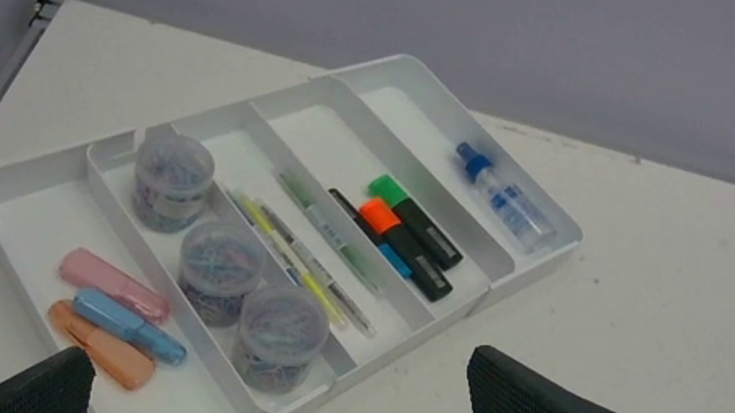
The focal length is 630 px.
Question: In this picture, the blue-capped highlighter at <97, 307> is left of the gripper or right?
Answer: left

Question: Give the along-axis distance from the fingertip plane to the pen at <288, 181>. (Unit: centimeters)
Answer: 36.2

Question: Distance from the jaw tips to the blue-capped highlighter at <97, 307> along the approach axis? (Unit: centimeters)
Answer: 19.6

